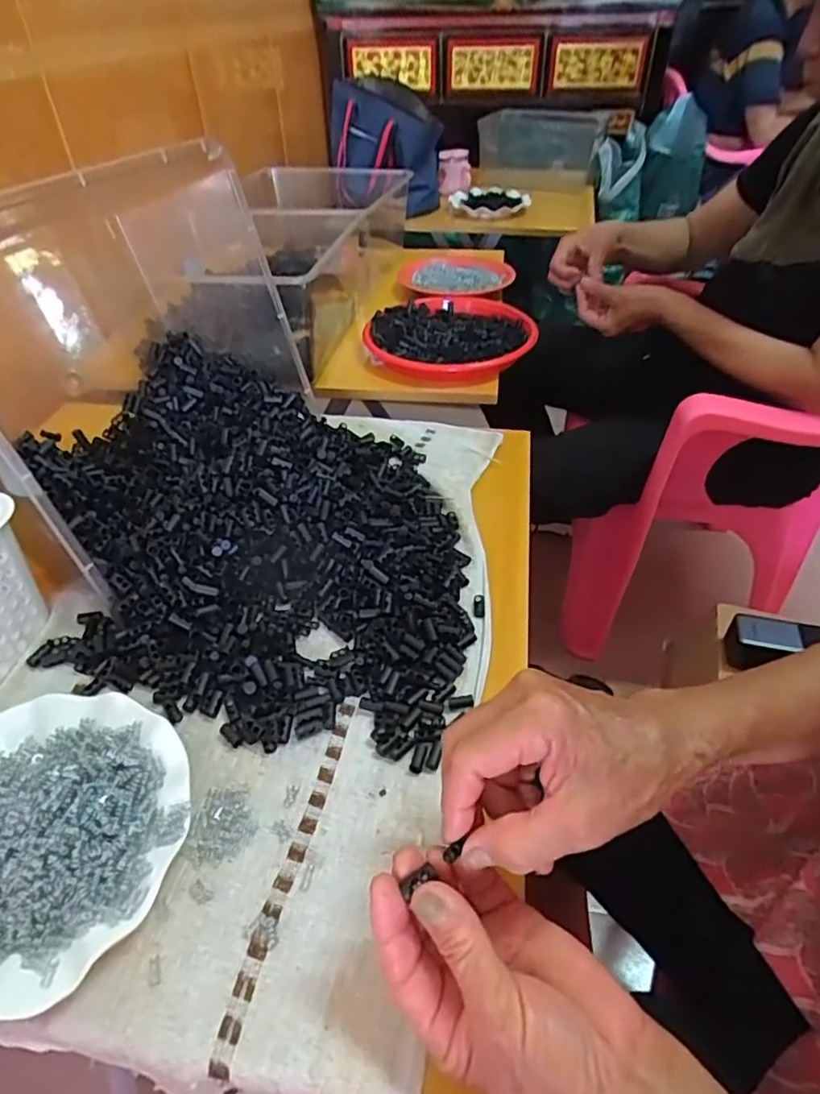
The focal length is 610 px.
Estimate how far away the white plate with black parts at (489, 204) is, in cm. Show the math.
Edge pixels: (447, 202), (531, 202)
True size ≈ 20.6 cm
Apparent size = 531 - 447 = 84 px
Depth = focal length * true size / apparent size = 610 * 20.6 / 84 = 149.6 cm
